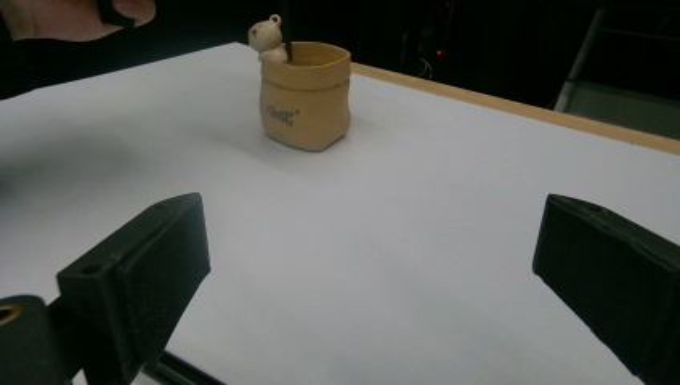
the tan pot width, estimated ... 7.7 cm
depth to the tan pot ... 27.7 cm
